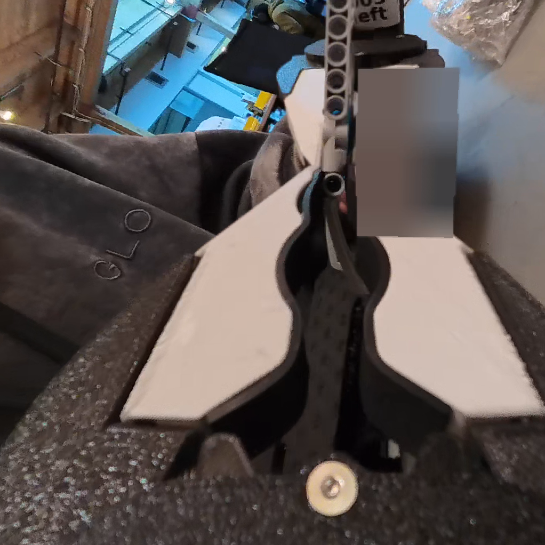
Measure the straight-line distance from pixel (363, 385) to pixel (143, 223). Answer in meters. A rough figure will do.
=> 0.36
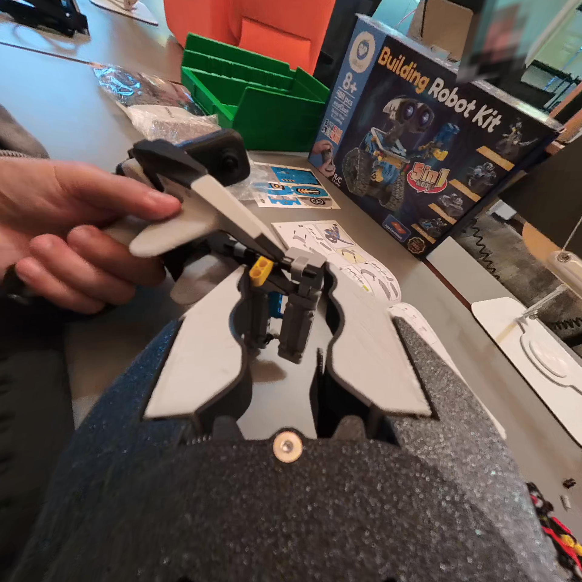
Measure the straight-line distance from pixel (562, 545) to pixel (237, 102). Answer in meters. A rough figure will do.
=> 0.84
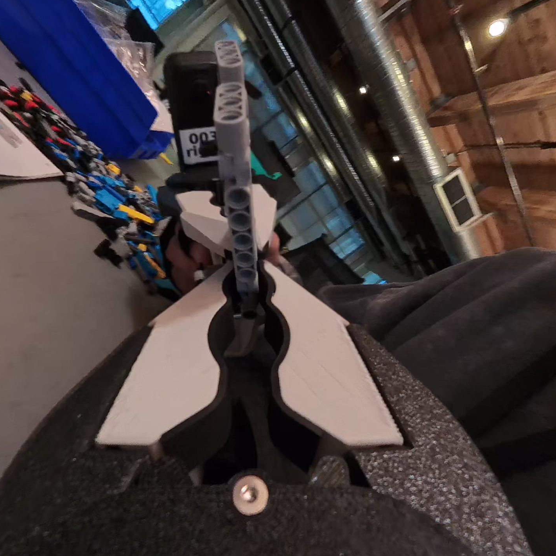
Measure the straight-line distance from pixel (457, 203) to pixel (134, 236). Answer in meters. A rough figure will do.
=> 4.21
